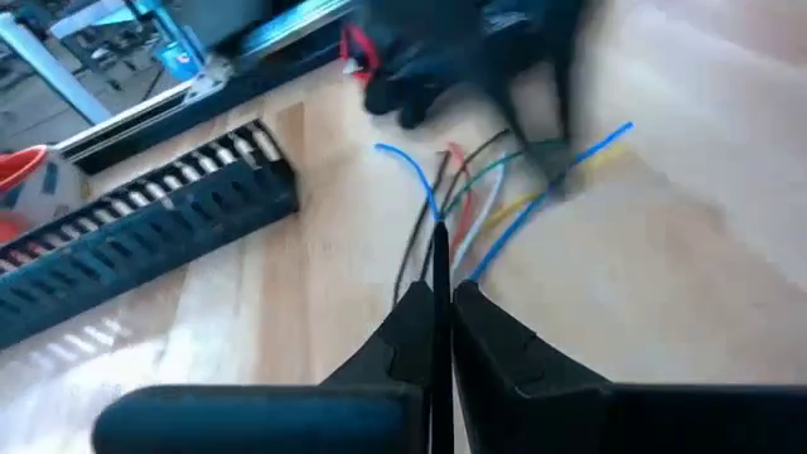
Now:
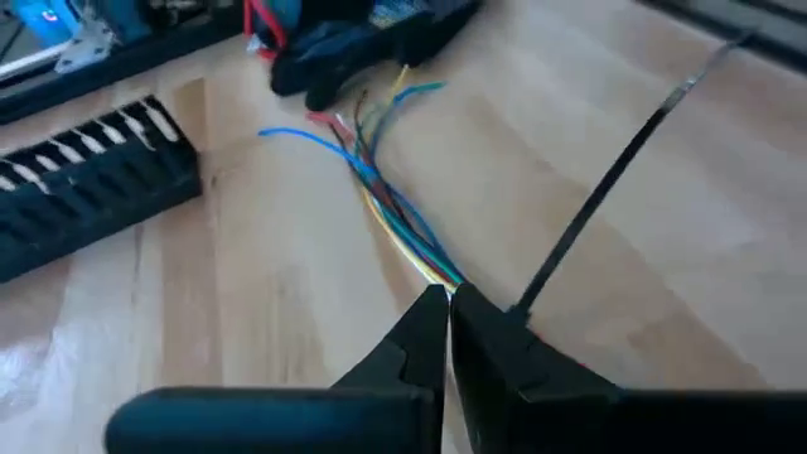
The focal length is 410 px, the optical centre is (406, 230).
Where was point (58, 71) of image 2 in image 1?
[186, 102]
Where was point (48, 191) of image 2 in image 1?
[172, 207]
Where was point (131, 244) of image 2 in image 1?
[237, 255]
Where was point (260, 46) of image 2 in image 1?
[355, 68]
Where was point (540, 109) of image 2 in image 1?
[655, 117]
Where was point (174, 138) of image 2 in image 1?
[275, 157]
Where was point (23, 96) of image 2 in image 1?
[160, 125]
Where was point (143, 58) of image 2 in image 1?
[253, 86]
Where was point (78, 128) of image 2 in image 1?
[199, 150]
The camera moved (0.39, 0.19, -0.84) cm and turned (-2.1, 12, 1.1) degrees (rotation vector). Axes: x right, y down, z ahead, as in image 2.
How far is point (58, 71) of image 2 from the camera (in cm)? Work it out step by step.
Same point in image 1: (186, 102)
Lens distortion: small
Without the rotation = (186, 102) rotated by (2.1, -12, -1.1) degrees = (52, 70)
Parallax in x = 52 - 58 = -6 px, too small to triangulate
Depth ≈ 37.8 cm
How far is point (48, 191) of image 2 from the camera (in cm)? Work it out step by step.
Same point in image 1: (172, 207)
Lens distortion: small
Without the rotation = (172, 207) rotated by (2.1, -12, -1.1) degrees = (39, 193)
Parallax in x = 39 - 48 = -9 px, too small to triangulate
Depth ≈ 21.7 cm
